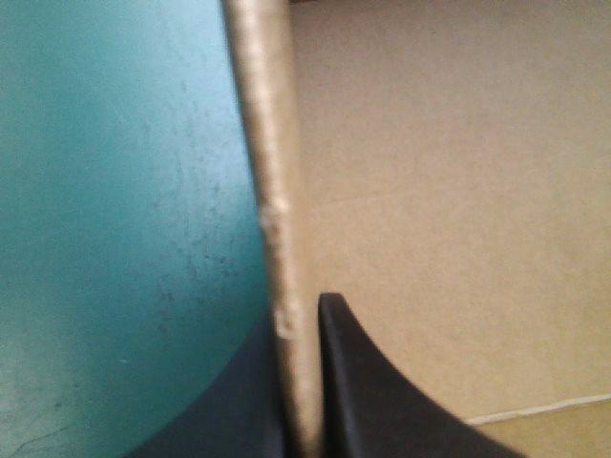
In this photo, of the spot at (326, 360) and the spot at (364, 414), the one closer to the camera is the spot at (364, 414).
The distance between the lens and the spot at (358, 411) is 6.9 cm.
The spot at (401, 435) has a depth from the camera of 6.2 cm.
The estimated depth of the spot at (395, 433) from the camera is 6.2 cm.
The camera sees the spot at (277, 360) at a depth of 8.6 cm.
